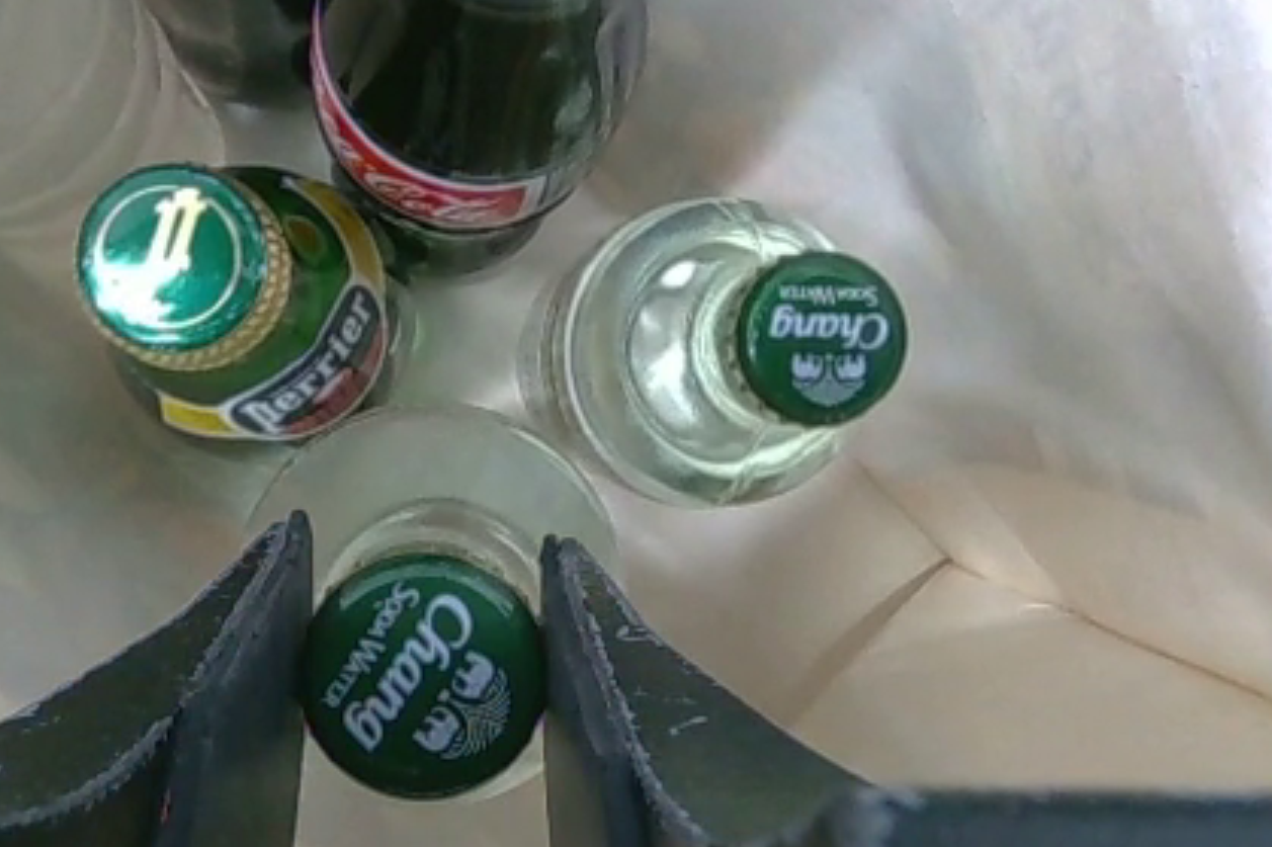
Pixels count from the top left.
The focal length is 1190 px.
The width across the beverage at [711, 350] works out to 6.3 centimetres.
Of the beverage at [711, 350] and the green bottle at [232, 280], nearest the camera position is the green bottle.
